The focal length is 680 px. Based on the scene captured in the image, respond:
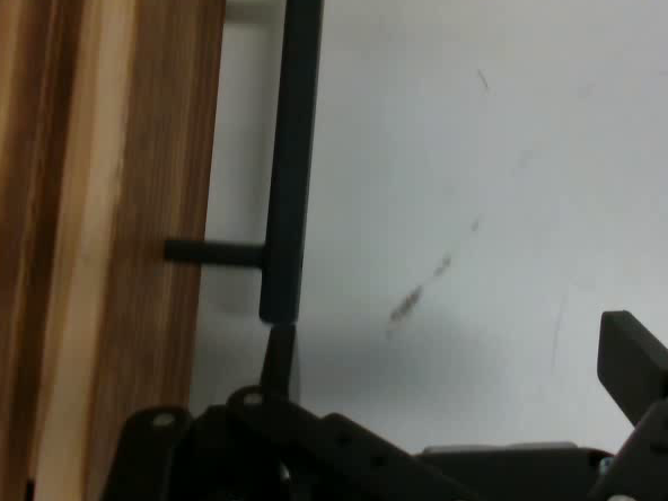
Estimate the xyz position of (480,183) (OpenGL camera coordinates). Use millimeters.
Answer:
(69, 32, -325)

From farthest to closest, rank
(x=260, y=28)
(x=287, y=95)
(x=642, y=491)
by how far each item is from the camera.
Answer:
(x=260, y=28) > (x=287, y=95) > (x=642, y=491)

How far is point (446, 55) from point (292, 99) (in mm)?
91

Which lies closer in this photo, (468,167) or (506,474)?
(506,474)

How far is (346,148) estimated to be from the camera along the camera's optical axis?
1.091 feet

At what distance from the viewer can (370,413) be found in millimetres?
316

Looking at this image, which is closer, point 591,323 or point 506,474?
point 506,474

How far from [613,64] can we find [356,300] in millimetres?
165

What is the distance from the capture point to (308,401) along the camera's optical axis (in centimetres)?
31.9

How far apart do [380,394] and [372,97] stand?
0.14 meters

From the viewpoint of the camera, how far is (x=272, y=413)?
0.13 meters

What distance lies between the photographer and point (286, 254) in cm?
29.0

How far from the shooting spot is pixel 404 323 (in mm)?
320

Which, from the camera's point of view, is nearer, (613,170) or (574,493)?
(574,493)

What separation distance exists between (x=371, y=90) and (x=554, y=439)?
0.18 meters

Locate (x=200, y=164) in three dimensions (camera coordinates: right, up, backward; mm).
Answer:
(-60, 39, -307)

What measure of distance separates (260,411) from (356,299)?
196mm

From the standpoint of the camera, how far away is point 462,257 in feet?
1.05

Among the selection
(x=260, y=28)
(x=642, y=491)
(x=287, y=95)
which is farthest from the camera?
(x=260, y=28)

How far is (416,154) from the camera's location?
1.080 feet

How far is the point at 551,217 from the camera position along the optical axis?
1.050 ft

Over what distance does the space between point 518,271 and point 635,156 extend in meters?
0.08

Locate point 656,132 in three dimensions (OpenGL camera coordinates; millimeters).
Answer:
(149, 55, -320)
